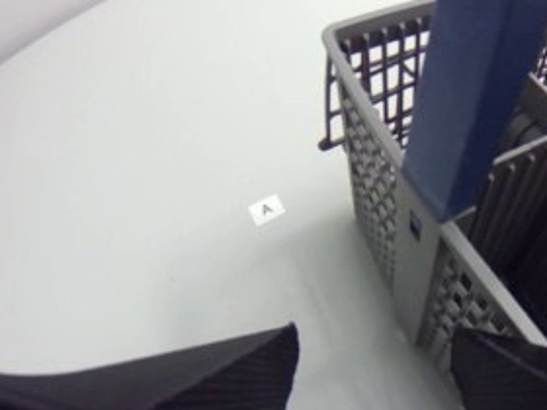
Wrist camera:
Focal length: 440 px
Can you estimate how far point column 204, row 2 is from the small white label at column 266, row 209 (centimeters)? Digits only.

25.5

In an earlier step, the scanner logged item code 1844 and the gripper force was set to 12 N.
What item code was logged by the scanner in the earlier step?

Item code 1844

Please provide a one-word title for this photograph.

Basket

the small white label at column 266, row 209 or point column 104, row 47 nearer to camera

small white label at column 266, row 209

I'd like the distance from the camera to point column 75, row 284. Use centimeters. Digits only.

25.4

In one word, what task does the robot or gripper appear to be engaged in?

Unclear

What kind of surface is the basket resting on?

A plain white surface

What's the distance from my viewpoint to point column 260, row 30 (centimeters)? Digits only.

35.0

